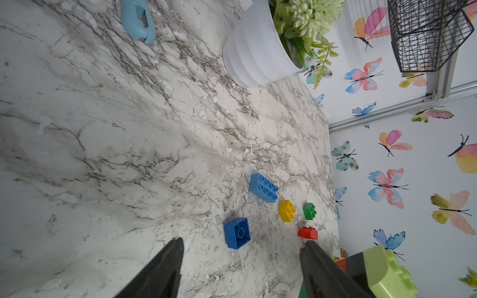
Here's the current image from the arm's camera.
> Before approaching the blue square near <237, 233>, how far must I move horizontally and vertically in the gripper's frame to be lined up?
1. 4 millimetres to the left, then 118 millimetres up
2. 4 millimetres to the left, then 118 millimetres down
2
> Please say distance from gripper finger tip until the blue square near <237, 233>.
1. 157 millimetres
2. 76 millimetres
1
